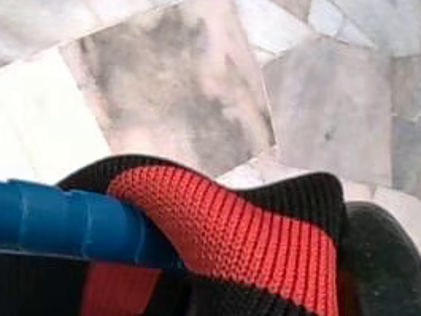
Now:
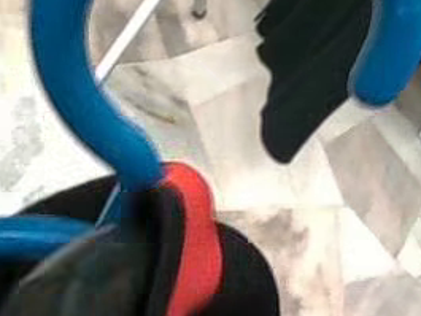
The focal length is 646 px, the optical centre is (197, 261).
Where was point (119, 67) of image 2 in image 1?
out of view
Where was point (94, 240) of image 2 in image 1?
on the gripper
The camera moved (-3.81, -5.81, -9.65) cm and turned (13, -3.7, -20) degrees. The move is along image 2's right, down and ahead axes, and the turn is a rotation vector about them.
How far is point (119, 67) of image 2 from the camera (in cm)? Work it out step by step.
Same point in image 1: out of view, so can't triangulate
Estimated depth ≈ 120.3 cm
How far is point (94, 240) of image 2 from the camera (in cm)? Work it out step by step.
Same point in image 1: it moves with the camera, so can't triangulate
Estimated depth ≈ 8.1 cm
